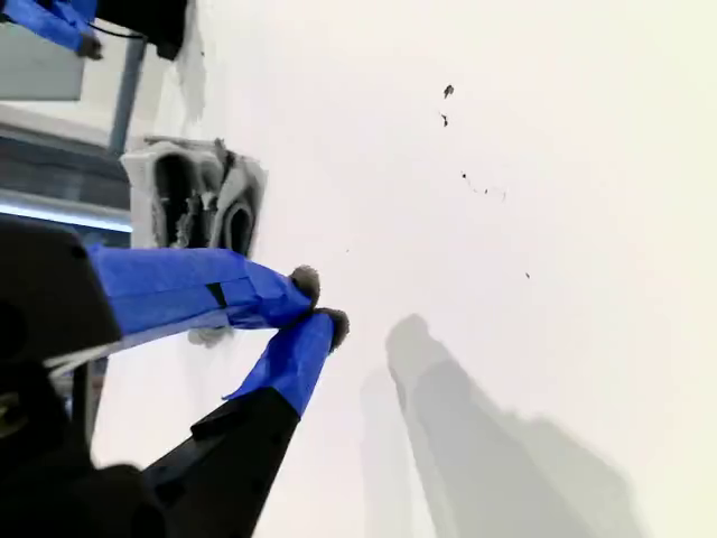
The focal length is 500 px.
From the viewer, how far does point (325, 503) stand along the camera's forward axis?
0.190 metres

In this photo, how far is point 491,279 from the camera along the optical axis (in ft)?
0.428

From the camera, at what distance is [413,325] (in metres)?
0.155

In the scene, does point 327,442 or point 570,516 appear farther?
point 327,442

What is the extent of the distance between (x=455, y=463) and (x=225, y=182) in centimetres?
23.1

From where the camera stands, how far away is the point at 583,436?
0.103 meters

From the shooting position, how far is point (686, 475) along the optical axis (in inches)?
3.41

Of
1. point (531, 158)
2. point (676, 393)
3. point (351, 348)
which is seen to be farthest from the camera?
point (351, 348)

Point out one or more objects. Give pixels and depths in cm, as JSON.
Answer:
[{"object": "towel", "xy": [192, 202], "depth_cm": 32.1}]

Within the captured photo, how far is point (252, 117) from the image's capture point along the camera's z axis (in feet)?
1.059

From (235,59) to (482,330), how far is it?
320 millimetres

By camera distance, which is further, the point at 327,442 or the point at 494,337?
the point at 327,442

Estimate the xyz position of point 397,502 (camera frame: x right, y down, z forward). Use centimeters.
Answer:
(1.0, 7.0, 15.2)

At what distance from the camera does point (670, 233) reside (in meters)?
0.095

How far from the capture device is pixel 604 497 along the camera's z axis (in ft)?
0.322

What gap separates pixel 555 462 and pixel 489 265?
0.049 meters

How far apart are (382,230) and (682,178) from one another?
9.8 cm

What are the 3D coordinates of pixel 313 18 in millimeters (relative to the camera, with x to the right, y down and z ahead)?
(-26, -129, 264)
